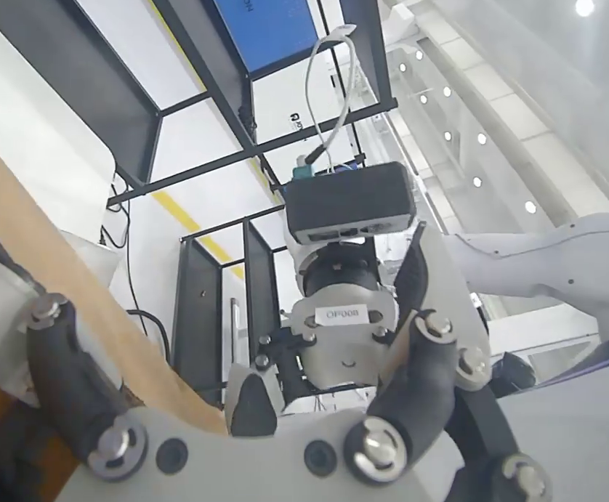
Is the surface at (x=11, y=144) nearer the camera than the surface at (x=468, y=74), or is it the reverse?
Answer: The surface at (x=11, y=144)
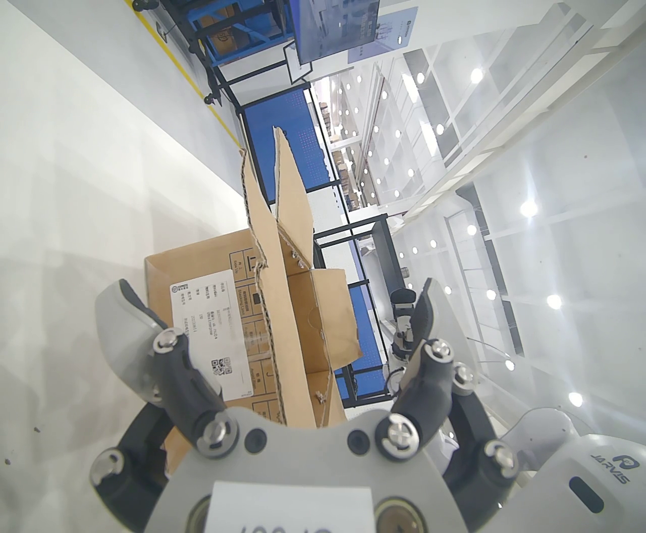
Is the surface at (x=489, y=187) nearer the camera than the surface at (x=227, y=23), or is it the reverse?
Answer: The surface at (x=227, y=23)
